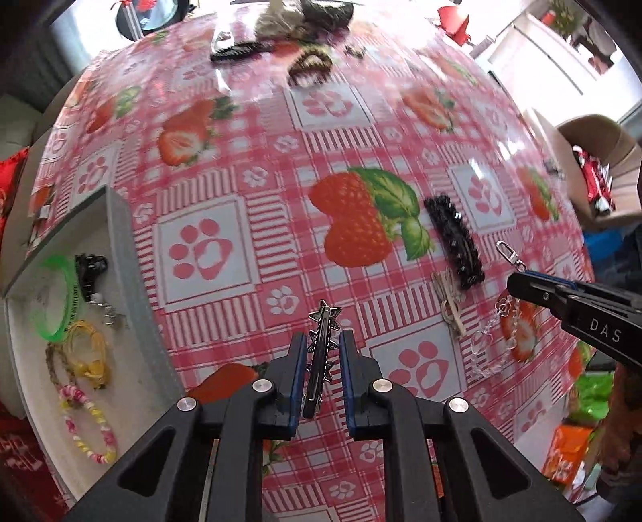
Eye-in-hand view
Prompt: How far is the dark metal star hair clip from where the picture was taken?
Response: 122mm

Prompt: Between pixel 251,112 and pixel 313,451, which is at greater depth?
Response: Pixel 251,112

